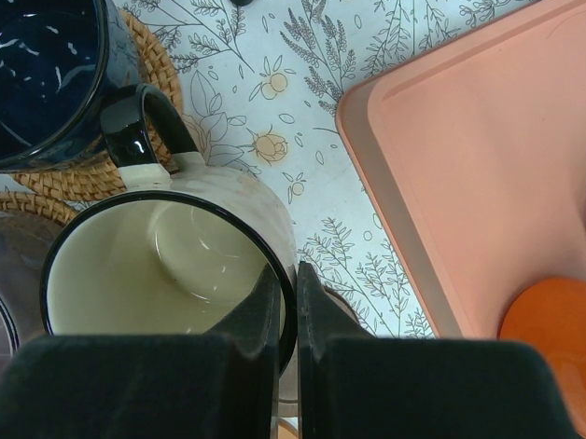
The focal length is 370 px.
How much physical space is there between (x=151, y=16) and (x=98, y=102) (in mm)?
110

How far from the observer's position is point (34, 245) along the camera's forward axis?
0.521ft

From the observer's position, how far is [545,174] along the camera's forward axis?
237 mm

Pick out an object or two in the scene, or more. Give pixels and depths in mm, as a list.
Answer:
- cream cup (164,266): 181 mm
- pink tray (481,135): 227 mm

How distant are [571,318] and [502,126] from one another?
11.9 centimetres

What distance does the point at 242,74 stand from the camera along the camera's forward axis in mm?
213

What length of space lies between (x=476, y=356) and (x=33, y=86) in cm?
22.4

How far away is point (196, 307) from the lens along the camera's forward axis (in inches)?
7.20

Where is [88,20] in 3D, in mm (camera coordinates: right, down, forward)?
(-101, -98, 179)

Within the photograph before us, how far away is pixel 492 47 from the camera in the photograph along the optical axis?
220 millimetres

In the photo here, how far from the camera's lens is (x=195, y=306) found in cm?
18.3

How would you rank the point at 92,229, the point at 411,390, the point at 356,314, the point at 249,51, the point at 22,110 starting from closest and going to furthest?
the point at 411,390
the point at 92,229
the point at 22,110
the point at 249,51
the point at 356,314

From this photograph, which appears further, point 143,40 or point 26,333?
point 143,40

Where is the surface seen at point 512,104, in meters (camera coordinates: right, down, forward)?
(0.138, -0.072, 0.228)

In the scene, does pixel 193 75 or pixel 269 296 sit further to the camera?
pixel 193 75

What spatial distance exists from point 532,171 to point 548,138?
0.024 meters

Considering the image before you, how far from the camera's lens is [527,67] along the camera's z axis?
227 millimetres

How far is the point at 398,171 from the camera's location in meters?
0.199
